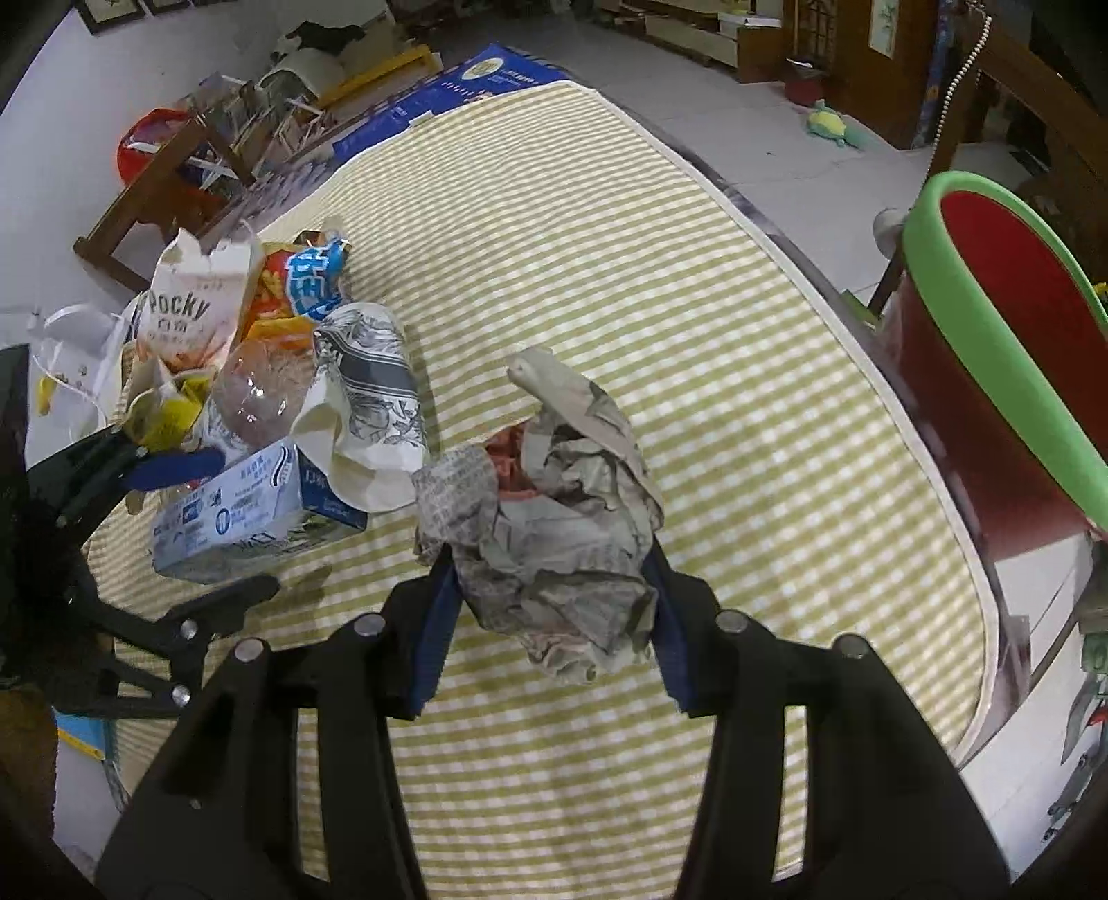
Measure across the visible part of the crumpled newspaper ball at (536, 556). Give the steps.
Physical span ~ 6.0 cm
Endpoints: (480, 626), (634, 436)
Span in pixels = sqrt((634 - 480)**2 + (626 - 436)**2) = 245 px
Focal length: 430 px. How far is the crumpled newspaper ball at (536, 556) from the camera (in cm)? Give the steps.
Distance from the camera = focal length * physical span / span in pixels = 430 * 6.0 / 245 = 10.5 cm
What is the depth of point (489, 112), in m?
0.314
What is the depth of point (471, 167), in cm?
28.3
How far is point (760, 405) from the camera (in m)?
0.167
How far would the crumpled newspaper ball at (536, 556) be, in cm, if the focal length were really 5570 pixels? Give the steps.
Distance from the camera = focal length * physical span / span in pixels = 5570 * 6.0 / 245 = 136.4 cm
